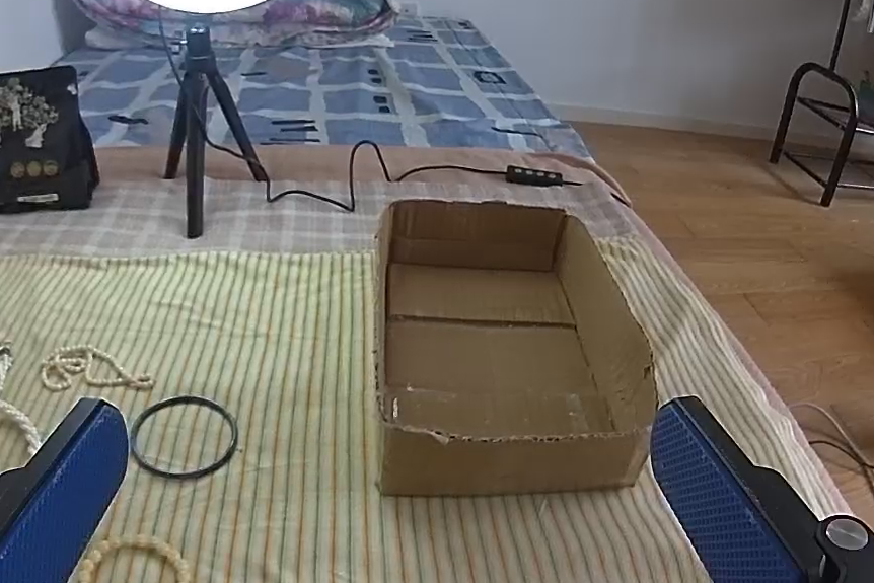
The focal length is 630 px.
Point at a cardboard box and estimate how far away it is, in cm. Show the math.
Pixel: (512, 354)
Edge pixels: (376, 349), (647, 342)
Span in pixels = sqrt((647 - 376)^2 + (349 - 342)^2) = 271 px
True span ≈ 19.4 cm
Distance from the camera = focal length * true span / span in pixels = 630 * 19.4 / 271 = 45.1 cm
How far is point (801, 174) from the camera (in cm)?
174.4
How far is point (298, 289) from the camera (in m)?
0.518
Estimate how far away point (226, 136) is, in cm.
85.3
